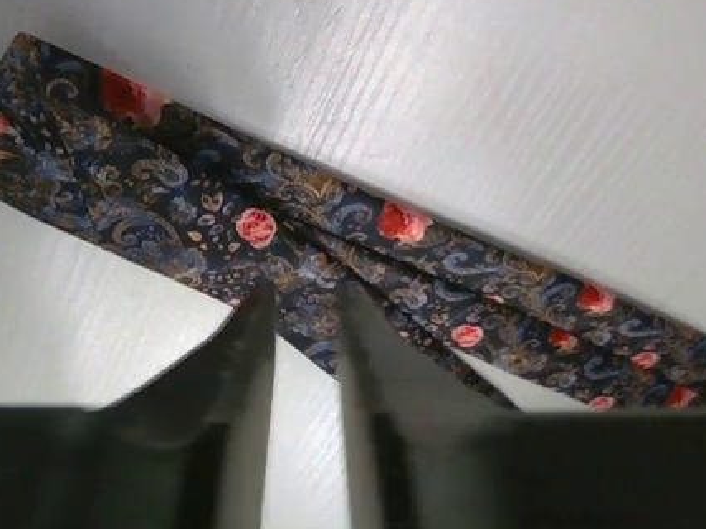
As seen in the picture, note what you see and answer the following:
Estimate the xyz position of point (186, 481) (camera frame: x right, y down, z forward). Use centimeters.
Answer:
(-1.9, 2.5, 7.4)

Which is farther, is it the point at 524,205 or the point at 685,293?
the point at 685,293

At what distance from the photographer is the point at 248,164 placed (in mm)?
170

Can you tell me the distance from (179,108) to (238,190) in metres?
0.028

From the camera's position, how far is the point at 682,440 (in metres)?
0.035

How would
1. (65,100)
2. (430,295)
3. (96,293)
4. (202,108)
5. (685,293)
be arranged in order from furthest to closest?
(685,293) > (430,295) > (96,293) > (202,108) > (65,100)

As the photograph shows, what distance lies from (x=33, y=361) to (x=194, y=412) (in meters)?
0.144

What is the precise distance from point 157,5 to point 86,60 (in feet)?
0.069

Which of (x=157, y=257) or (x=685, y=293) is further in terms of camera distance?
(x=685, y=293)

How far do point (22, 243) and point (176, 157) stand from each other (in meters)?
0.055

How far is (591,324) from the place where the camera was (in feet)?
0.821

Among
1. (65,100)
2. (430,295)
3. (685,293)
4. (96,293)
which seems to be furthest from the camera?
(685,293)

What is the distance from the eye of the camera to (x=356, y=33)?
0.157 meters

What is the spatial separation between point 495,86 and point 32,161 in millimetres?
121

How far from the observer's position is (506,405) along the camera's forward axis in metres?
0.081

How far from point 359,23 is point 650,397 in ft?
0.706

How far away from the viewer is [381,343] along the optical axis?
0.107 meters

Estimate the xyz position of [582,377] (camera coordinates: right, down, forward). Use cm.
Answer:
(9.1, 4.5, 26.6)

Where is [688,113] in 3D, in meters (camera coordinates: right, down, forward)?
(0.102, -0.047, 0.199)

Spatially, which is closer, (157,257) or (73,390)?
(157,257)

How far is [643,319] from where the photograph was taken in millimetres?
254

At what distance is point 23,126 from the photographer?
13.8 centimetres

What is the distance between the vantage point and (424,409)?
80mm
